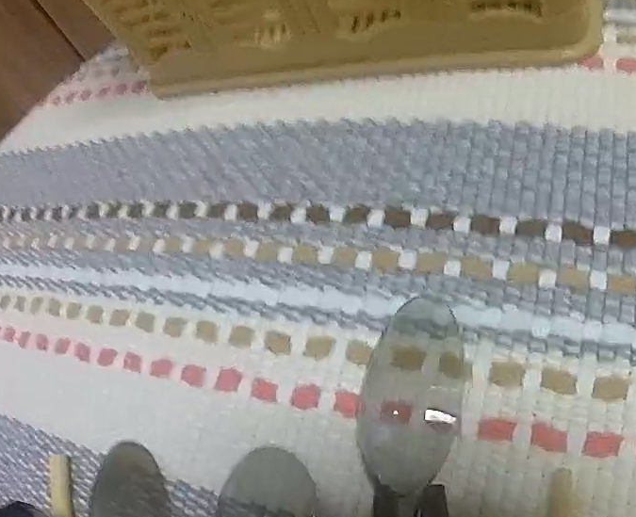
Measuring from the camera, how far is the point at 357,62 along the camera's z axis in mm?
203

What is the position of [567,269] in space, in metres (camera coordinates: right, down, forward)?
(0.066, 0.002, 0.146)

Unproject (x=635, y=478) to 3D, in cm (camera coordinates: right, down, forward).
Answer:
(7.4, 5.0, 11.4)

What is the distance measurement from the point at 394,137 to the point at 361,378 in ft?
0.269

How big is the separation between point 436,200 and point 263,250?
2.23 inches

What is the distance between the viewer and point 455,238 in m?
0.163

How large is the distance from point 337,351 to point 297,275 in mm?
29

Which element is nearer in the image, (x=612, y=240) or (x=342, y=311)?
(x=612, y=240)

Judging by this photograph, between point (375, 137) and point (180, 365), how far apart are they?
9.8 cm

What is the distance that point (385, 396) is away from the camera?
14.6 cm

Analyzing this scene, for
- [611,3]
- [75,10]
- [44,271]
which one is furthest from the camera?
[75,10]

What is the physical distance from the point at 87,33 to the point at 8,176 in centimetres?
21.8

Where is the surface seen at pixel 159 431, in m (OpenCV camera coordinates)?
(-0.050, 0.052, 0.170)

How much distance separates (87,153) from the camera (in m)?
0.257

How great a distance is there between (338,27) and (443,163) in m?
0.061

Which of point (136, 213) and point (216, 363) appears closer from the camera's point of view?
point (216, 363)

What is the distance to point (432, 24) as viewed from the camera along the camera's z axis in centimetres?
17.9

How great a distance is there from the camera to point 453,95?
18.9 centimetres

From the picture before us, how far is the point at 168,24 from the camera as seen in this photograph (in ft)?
0.674

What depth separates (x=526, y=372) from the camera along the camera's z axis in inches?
5.39

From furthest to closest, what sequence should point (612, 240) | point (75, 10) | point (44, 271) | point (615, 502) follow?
point (75, 10)
point (44, 271)
point (612, 240)
point (615, 502)

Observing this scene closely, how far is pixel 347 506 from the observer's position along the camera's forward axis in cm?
13.8

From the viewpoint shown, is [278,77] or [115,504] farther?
[278,77]
